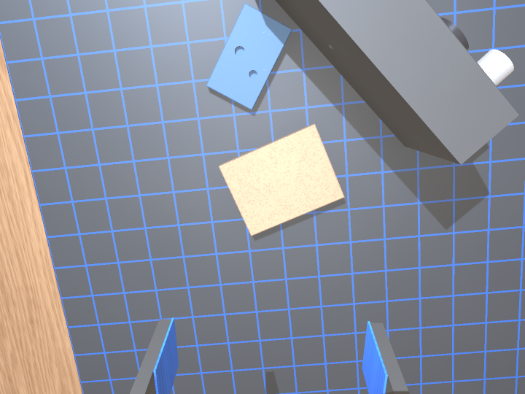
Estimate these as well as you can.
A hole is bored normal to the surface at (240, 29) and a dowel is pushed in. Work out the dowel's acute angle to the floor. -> 90 degrees
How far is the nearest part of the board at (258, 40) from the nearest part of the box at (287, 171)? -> 1 in
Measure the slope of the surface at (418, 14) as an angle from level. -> 0 degrees
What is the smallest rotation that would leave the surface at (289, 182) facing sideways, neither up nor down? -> 90 degrees
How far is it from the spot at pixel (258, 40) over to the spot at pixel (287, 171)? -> 4 in
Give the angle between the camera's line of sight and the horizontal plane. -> 77 degrees
